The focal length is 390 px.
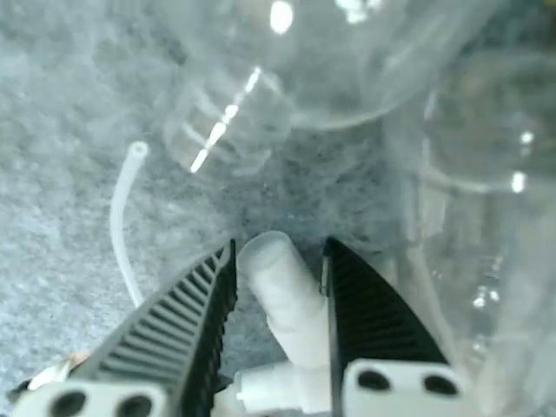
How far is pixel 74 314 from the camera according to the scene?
143mm

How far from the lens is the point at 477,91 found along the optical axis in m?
0.090

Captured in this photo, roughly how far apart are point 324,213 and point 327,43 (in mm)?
46

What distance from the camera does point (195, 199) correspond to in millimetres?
111

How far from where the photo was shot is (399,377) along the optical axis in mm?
76

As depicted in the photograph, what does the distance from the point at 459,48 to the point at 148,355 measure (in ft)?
0.308

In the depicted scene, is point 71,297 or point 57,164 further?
point 71,297

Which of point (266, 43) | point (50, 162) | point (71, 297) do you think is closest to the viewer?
point (266, 43)

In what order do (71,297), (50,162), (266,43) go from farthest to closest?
(71,297) → (50,162) → (266,43)

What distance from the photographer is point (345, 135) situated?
0.321 feet

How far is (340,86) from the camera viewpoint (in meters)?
0.087

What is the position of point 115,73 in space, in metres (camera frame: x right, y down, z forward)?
(-0.037, -0.032, 0.091)

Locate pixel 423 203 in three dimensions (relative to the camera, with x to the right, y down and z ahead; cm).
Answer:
(4.1, -0.2, 10.9)

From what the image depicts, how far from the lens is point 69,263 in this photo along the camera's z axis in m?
0.128

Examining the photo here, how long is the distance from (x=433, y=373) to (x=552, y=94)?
0.068 metres

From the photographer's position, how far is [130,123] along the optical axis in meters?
0.098

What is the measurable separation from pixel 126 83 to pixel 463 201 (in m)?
0.092

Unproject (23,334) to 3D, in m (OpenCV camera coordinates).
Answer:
(-0.098, 0.048, 0.151)

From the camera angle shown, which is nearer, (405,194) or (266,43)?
(266,43)

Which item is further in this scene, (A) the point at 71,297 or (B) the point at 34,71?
(A) the point at 71,297

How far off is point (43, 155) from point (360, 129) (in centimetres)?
8.3

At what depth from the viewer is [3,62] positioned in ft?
0.297
